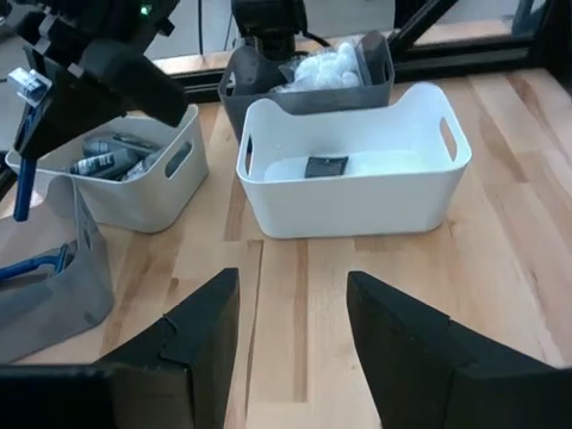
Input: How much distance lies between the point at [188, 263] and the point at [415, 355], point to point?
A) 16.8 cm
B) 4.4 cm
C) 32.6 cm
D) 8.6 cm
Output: C
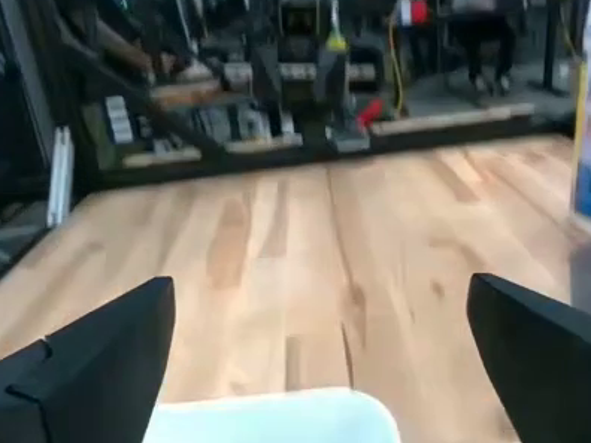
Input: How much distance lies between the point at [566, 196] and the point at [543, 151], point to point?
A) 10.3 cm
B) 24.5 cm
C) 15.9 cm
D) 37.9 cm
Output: C
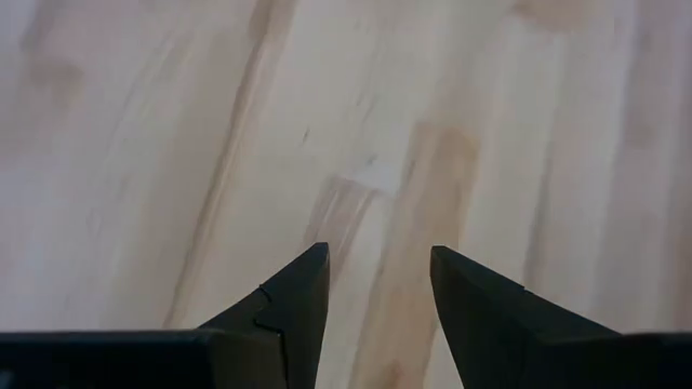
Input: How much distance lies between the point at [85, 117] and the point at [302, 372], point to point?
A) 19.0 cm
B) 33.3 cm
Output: A
